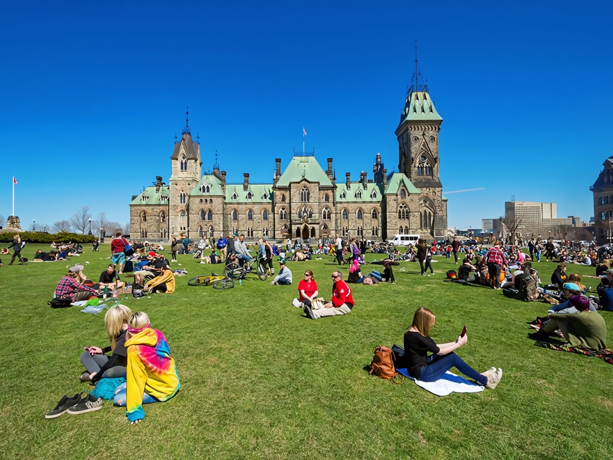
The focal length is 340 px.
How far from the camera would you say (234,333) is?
8.21 m

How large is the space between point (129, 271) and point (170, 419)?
1347 cm

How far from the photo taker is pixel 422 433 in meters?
4.44

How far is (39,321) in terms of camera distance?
8852 mm

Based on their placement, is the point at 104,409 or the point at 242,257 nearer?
the point at 104,409

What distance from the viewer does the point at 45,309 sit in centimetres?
1004

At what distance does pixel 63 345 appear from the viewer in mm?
7191

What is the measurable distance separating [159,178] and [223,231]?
66.3ft

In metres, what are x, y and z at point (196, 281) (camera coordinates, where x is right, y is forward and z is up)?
(-4.68, 14.25, -2.19)

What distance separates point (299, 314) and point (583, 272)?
2157cm

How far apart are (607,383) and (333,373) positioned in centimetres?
465

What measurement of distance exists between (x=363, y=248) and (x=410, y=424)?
23972mm

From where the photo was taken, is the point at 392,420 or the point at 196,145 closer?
the point at 392,420

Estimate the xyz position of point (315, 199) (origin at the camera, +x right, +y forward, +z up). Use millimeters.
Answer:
(1666, 62223, 5713)

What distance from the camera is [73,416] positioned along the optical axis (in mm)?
4669

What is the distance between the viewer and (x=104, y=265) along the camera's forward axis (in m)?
21.2

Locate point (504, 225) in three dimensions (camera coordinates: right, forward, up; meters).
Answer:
(44.63, 76.25, 1.03)

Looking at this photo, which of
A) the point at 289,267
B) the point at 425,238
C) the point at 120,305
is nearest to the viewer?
the point at 120,305

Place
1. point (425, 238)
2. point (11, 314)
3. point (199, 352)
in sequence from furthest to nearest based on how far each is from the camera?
point (425, 238)
point (11, 314)
point (199, 352)

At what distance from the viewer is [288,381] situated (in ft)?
18.9

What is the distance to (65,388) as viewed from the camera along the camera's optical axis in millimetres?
5382

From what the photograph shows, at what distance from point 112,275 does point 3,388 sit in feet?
27.7
